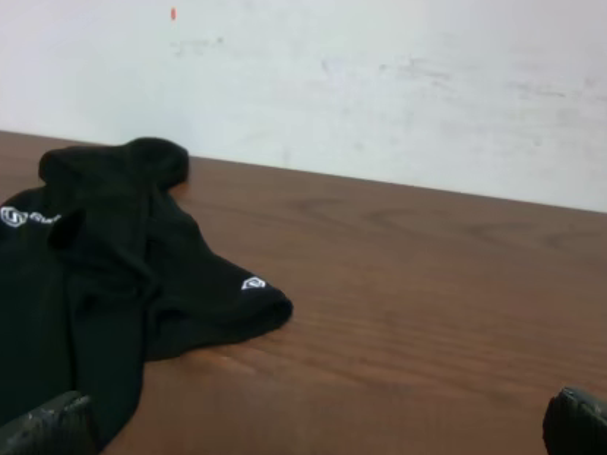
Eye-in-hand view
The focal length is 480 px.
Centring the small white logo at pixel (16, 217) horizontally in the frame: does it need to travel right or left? right
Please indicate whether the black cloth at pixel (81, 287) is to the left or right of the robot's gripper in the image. left
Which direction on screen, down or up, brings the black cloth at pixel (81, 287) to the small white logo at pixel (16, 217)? up
